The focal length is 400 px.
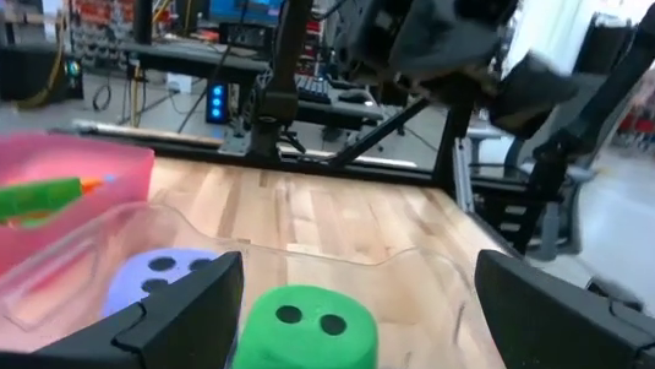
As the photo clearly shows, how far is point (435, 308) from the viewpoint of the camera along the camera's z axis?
0.418 m

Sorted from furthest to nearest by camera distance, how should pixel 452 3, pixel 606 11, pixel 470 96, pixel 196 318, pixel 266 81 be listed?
pixel 606 11 > pixel 266 81 > pixel 470 96 > pixel 452 3 > pixel 196 318

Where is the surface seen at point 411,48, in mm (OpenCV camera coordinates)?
(58, -93, 274)

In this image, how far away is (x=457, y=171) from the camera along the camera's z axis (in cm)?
78.0

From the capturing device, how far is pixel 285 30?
64.0 centimetres

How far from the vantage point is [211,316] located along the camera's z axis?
82mm

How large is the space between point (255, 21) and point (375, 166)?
658 mm

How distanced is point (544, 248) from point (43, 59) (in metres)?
4.526

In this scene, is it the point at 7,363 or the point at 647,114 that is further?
the point at 647,114

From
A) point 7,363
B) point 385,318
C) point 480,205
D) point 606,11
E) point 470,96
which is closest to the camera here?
point 7,363

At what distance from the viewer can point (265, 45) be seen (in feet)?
4.569

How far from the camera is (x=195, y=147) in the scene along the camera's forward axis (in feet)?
2.541

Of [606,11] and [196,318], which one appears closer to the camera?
[196,318]

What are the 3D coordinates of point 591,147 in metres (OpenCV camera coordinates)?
(0.541, -0.075, 0.807)

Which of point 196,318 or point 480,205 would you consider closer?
point 196,318

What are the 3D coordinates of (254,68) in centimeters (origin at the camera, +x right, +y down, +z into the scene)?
(-22.2, -35.0, 121.0)

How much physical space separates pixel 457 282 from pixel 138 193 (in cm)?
42.6

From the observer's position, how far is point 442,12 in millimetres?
272

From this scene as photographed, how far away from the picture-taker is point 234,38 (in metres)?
1.367

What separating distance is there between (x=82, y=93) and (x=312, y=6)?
4814 mm

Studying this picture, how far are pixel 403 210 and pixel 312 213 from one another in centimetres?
16.7

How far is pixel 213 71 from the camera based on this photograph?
1.209m

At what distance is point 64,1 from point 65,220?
4919 millimetres
